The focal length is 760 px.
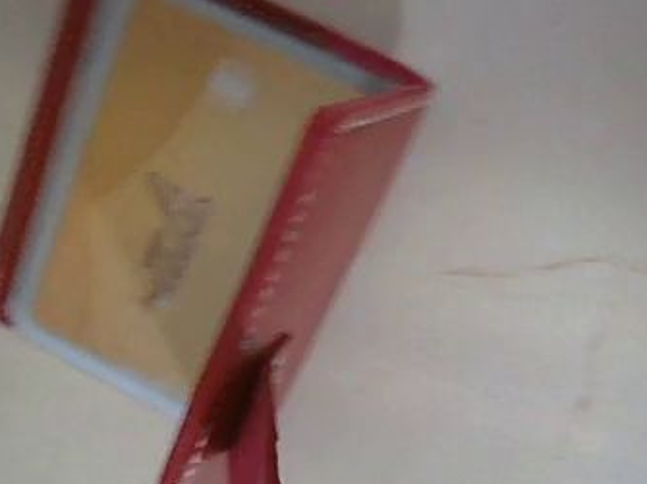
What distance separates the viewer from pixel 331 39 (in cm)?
16.3

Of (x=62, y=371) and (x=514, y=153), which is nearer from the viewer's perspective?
(x=514, y=153)

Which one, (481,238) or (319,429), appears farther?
(319,429)

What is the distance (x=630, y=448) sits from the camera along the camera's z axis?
0.177 meters

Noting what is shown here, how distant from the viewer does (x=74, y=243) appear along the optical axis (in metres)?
0.177

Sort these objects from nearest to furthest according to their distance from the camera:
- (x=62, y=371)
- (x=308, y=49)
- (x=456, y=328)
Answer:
(x=308, y=49) < (x=456, y=328) < (x=62, y=371)

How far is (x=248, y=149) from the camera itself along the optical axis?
161 millimetres

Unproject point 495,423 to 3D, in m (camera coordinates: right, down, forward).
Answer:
(0.041, 0.043, 0.182)

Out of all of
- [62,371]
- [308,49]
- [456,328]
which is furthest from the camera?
[62,371]

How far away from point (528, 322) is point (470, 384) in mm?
20

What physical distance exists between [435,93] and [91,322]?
97 millimetres

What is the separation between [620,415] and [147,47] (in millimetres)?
133

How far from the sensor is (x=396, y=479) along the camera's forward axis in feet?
0.629

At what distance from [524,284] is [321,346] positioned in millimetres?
50

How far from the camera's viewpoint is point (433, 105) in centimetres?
16.5

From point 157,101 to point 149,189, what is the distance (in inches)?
0.78

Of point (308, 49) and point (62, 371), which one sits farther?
point (62, 371)

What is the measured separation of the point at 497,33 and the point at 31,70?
0.108m

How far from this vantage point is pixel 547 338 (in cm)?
17.4

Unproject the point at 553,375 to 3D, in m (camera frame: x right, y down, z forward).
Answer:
(0.052, 0.031, 0.176)

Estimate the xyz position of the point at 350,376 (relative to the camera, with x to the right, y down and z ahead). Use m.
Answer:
(0.006, 0.033, 0.187)

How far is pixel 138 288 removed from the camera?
175 mm

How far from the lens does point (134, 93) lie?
0.163 meters
